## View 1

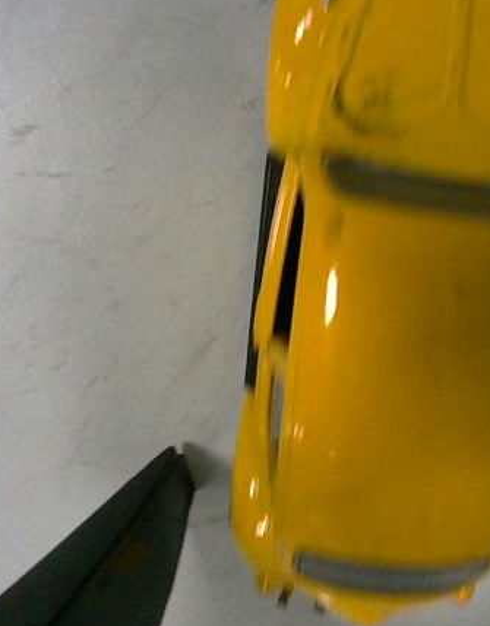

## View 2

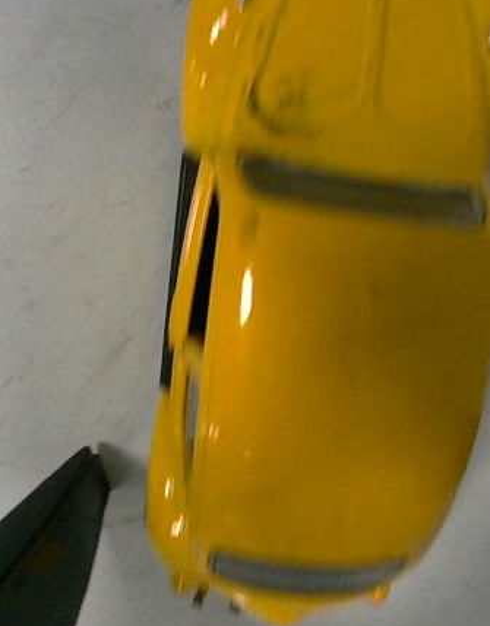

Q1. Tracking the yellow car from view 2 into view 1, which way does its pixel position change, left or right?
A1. right

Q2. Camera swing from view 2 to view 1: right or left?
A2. left

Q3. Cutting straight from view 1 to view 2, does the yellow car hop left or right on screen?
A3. left

